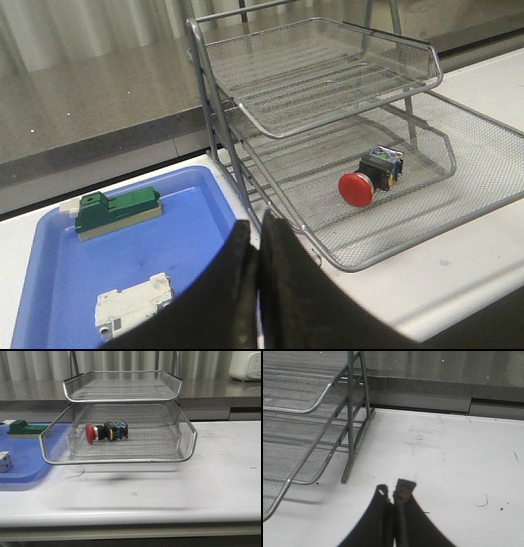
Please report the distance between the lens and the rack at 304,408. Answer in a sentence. The distance between the lens and the rack at 304,408 is 382 millimeters.
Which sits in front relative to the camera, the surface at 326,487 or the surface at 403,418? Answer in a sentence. Depth-wise, of the surface at 326,487 and the surface at 403,418, the nearer is the surface at 326,487.
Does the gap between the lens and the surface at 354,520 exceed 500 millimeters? no
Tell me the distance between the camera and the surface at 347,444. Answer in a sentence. The depth of the surface at 347,444 is 559 millimeters.
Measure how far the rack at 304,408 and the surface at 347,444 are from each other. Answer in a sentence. The 3D distance between the rack at 304,408 and the surface at 347,444 comes to 187 millimeters.
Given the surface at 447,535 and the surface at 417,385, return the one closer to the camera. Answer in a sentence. Measured from the camera, the closer of the surface at 447,535 and the surface at 417,385 is the surface at 447,535.
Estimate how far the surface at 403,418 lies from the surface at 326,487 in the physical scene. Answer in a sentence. The 3D distance between the surface at 326,487 and the surface at 403,418 comes to 288 millimeters.
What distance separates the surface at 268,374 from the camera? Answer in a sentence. Relative to the camera, the surface at 268,374 sits at a depth of 488 millimeters.
